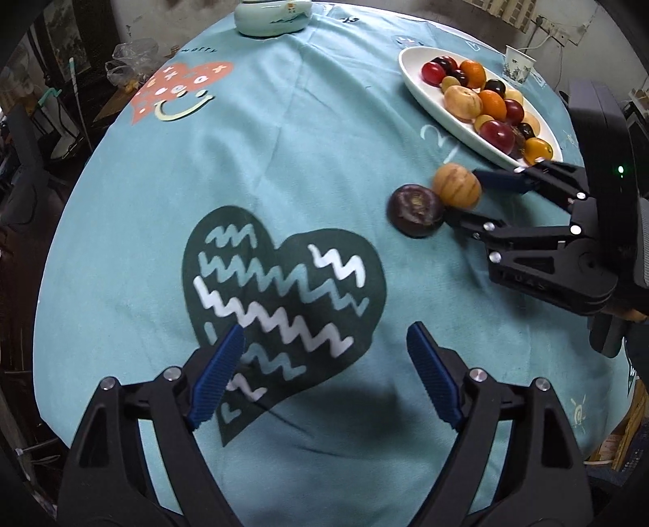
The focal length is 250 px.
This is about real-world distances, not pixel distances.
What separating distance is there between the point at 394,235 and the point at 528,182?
0.12 m

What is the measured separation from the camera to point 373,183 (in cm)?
18.6

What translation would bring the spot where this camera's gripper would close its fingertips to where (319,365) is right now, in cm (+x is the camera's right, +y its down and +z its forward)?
(-0.3, 2.9, 0.6)

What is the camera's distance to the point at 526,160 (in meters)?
0.21

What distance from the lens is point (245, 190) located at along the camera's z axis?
17.1 centimetres

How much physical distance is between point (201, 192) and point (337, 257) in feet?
0.38

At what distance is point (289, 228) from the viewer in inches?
6.33

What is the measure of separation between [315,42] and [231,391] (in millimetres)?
433

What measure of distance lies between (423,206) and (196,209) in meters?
0.17

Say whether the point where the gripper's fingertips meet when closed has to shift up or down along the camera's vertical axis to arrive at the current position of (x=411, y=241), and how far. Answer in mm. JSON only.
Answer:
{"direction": "up", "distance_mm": 46}

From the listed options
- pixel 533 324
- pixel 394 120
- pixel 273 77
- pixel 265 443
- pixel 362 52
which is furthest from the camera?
pixel 362 52

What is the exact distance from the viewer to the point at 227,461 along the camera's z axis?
0.362 feet

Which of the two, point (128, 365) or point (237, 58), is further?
point (237, 58)

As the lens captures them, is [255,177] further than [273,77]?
No

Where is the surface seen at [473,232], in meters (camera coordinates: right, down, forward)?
(0.102, -0.017, 0.148)

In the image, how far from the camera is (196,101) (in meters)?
0.21

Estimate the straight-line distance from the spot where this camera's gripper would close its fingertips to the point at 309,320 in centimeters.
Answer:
1.2

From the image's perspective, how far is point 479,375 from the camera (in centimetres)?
7.0

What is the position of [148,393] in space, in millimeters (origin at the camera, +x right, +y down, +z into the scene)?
(-62, 48, 62)

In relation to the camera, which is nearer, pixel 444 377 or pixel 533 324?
pixel 444 377

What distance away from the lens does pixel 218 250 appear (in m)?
0.16

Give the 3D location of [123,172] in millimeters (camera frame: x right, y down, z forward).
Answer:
(-196, -82, 174)

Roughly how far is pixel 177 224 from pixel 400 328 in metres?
0.17

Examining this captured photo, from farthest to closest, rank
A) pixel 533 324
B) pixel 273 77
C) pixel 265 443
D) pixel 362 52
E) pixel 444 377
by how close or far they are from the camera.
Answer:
pixel 362 52 > pixel 273 77 > pixel 533 324 > pixel 265 443 > pixel 444 377

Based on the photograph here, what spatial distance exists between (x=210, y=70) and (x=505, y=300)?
16.21 inches

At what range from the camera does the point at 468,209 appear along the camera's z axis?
0.16 meters

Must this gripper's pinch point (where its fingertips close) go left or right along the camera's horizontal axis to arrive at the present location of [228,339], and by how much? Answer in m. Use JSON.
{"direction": "left", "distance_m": 0.042}
